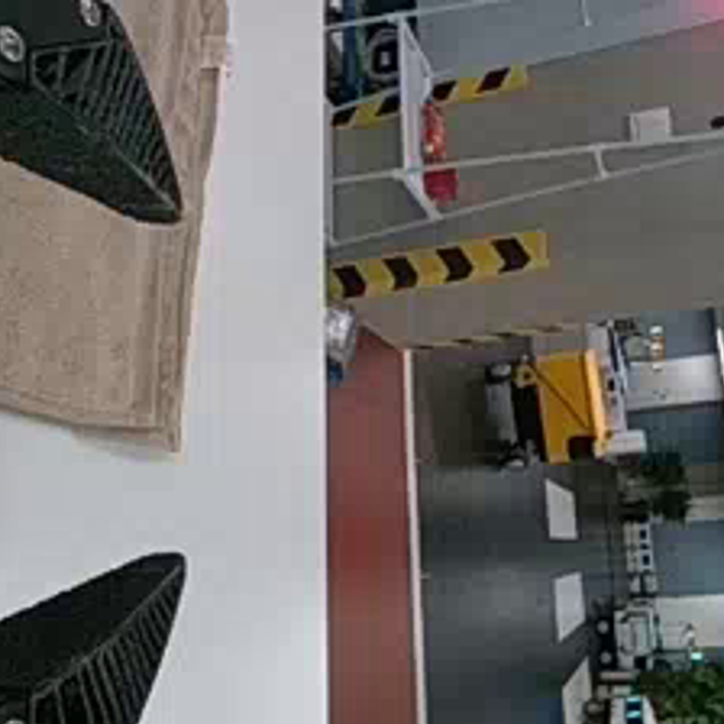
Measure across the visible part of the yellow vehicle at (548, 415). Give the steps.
Real span: about 72.4 cm
Edge pixels: (539, 357), (556, 462)
Span in pixels = sqrt((556 - 539)^2 + (462 - 357)^2) = 106 px
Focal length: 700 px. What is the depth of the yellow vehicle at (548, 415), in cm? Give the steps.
Depth = focal length * real span / span in pixels = 700 * 72.4 / 106 = 478.1 cm
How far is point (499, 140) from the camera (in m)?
2.331
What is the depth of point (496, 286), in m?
2.428
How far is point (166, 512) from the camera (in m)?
0.393
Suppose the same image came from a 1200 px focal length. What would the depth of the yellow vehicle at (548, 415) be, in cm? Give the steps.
Depth = focal length * real span / span in pixels = 1200 * 72.4 / 106 = 819.6 cm
